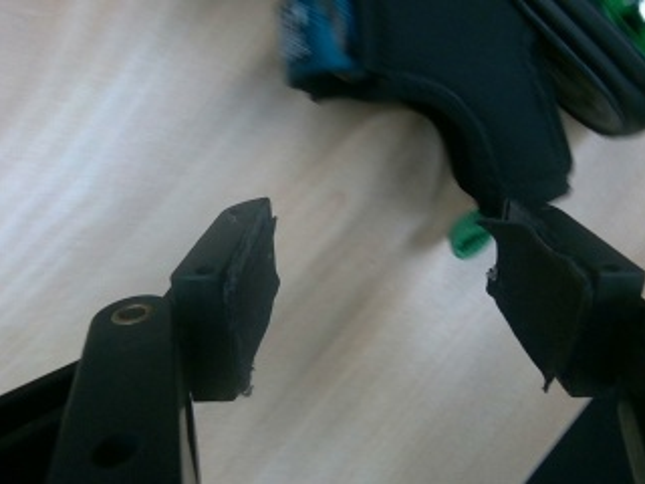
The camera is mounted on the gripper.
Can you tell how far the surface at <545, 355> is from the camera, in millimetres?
About 84 mm.
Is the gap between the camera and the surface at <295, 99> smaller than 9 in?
Yep.
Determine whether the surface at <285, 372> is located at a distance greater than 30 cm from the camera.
Nope.
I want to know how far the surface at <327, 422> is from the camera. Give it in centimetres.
About 16.3 cm.
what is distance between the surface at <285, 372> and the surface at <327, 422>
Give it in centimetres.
About 2.5 cm.
